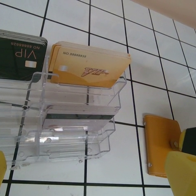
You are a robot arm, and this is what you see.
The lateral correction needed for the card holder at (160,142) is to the right.
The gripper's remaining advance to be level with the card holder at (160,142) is 15.7 centimetres.
